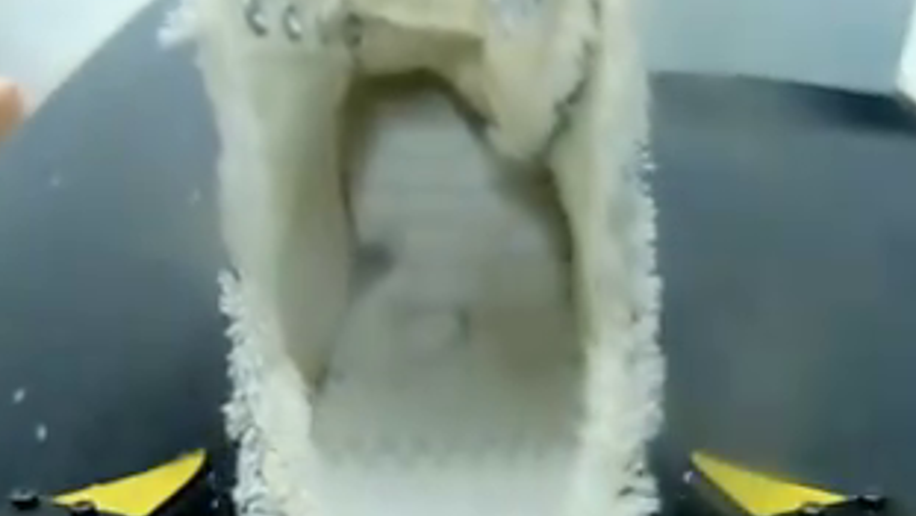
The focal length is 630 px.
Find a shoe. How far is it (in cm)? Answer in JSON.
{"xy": [440, 290], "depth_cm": 16.8}
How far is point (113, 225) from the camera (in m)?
0.211
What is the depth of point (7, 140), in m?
0.278
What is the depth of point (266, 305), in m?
0.098
